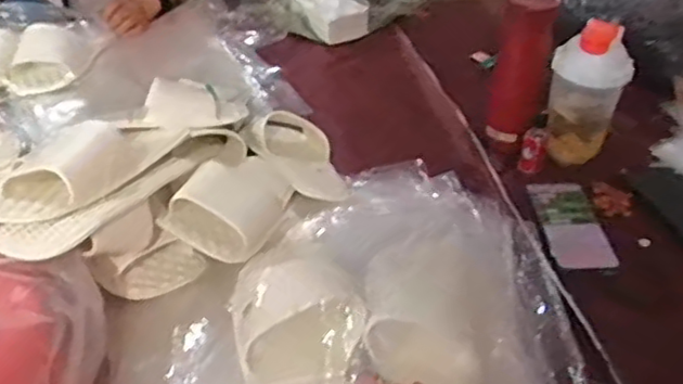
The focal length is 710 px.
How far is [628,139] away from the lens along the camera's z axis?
112.2 centimetres

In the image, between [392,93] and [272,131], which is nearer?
[272,131]

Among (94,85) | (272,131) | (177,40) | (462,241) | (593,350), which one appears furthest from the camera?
(177,40)

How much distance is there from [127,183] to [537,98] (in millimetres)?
964

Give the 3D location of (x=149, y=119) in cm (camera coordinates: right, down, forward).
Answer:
(-24.6, -9.2, 90.8)

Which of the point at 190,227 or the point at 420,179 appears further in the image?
the point at 420,179

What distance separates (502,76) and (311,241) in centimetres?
78.1

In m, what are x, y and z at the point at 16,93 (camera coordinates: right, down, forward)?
(-0.485, -0.147, 1.061)

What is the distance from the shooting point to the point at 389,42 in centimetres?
136.7

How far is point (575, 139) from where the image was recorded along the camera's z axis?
0.979 meters

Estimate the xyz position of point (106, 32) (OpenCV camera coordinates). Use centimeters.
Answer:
(-41.6, -28.4, 125.5)

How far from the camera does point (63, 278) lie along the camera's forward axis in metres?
0.616

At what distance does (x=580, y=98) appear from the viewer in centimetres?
97.2

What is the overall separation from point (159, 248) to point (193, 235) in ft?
0.267

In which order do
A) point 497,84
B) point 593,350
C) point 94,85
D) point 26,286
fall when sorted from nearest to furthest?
point 26,286 → point 593,350 → point 94,85 → point 497,84

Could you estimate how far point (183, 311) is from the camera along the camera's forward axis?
2.389 ft

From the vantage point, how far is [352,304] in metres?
0.632

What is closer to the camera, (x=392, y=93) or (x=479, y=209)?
(x=479, y=209)

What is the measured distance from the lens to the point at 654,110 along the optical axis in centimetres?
114.7

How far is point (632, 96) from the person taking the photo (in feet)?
3.735

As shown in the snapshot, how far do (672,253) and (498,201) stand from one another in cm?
21.7

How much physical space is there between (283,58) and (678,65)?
71.6 cm

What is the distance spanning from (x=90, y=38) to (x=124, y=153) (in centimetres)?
55.7
